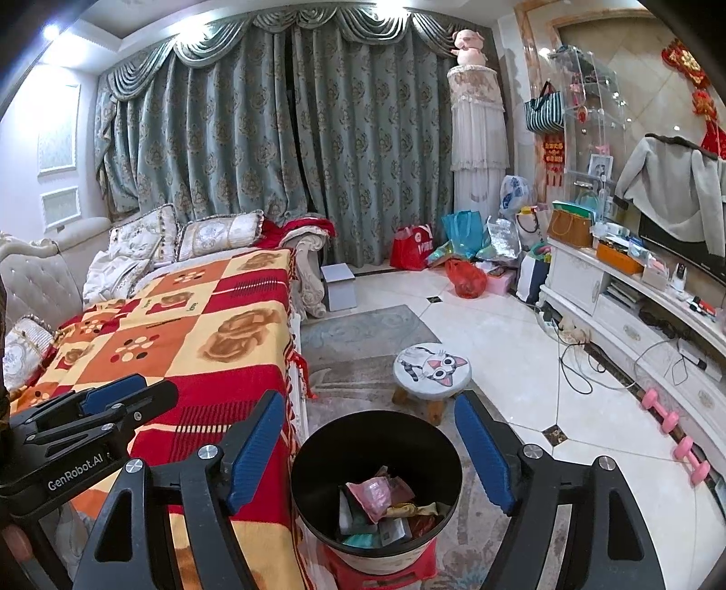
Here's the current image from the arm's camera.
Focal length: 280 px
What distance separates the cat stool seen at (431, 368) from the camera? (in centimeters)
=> around 90.8 centimeters
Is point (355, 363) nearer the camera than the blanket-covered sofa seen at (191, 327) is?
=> no
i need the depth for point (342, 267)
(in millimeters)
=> around 1761 millimeters
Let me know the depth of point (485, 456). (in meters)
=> around 0.090 meters
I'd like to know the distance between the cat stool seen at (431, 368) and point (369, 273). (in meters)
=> around 1.407 meters
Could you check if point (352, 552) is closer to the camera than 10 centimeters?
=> no
